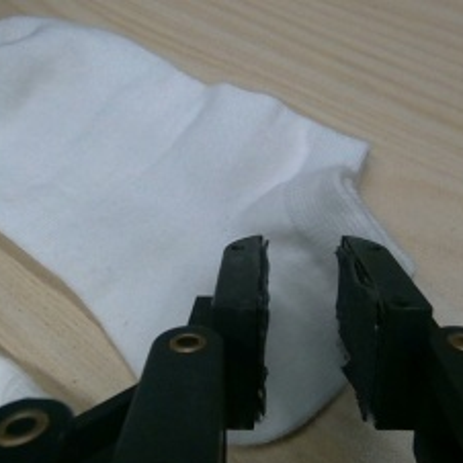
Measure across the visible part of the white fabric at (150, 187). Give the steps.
Actual size ≈ 8.2 cm
Edges: (63, 278), (244, 91)
Size in pixels = √((244 − 63)² + (278 − 91)²) = 260 px
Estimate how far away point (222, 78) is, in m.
0.159
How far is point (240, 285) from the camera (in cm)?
7.8
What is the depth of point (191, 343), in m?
0.070
